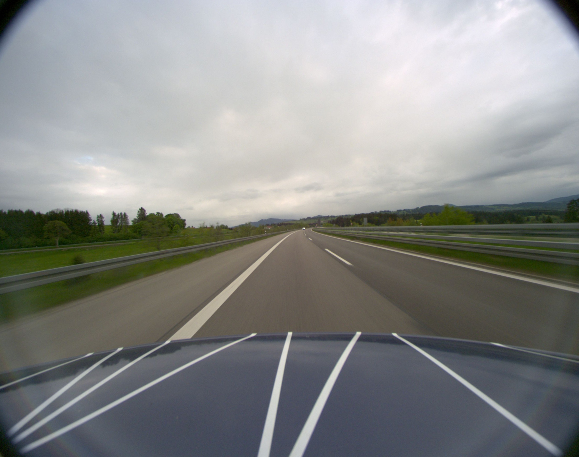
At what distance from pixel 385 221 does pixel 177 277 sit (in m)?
77.7

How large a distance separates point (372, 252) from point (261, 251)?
7.47 metres

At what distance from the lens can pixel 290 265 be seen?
29.2ft

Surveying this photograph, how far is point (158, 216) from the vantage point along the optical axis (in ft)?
90.3

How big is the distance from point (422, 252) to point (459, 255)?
208 centimetres

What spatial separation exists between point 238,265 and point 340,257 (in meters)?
5.17

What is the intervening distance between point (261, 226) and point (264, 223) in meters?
1.72

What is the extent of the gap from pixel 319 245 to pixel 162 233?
2274cm

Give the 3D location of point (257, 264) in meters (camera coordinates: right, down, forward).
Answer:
(-1.55, 1.57, 9.42)

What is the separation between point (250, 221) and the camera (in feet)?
178

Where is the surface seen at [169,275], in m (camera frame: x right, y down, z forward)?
(-4.64, 1.72, 7.81)

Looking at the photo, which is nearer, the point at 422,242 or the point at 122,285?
the point at 122,285

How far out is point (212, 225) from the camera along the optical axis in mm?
29245

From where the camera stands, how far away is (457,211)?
42.1m

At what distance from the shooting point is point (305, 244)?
62.2 feet

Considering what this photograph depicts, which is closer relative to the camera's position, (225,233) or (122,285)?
(122,285)

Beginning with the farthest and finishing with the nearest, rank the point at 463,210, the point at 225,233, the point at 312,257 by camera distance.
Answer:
the point at 463,210 > the point at 225,233 > the point at 312,257

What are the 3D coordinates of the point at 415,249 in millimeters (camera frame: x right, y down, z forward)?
(6840, 1004, 11180)

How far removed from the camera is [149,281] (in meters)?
7.03

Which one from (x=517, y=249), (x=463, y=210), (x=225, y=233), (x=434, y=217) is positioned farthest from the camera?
(x=434, y=217)

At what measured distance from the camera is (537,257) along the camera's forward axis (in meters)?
5.80

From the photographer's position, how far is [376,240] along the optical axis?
16.8 m

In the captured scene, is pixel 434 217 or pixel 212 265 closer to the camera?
pixel 212 265
